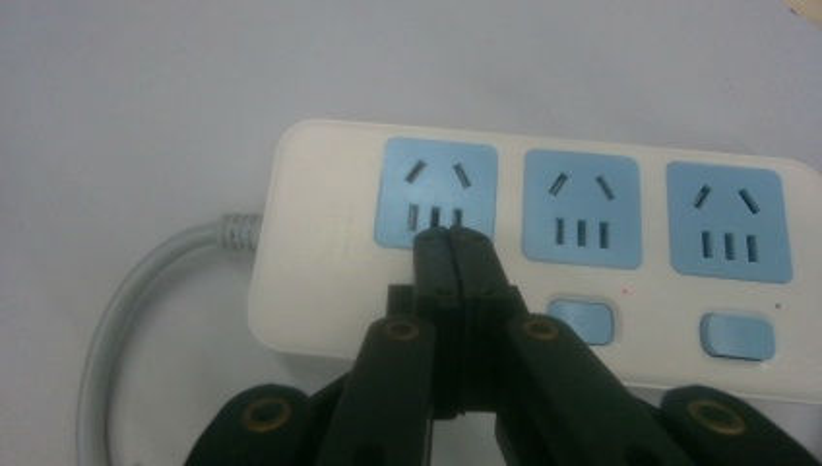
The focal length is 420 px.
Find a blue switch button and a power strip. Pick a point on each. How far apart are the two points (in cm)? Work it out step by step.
Blue switch button: pixel (737, 334), depth: about 11.3 cm
Power strip: pixel (658, 239), depth: about 12.0 cm
Difference across the image: about 3.1 cm
Depth difference = 12.0 - 11.3 = 0.7 cm
Distance = sqrt(difference across the image^2 + depth difference^2) = sqrt(3.1^2 + 0.7^2) = 3.2 cm
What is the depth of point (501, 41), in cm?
17.1
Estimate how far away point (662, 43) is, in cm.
17.1
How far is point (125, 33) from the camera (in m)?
0.173
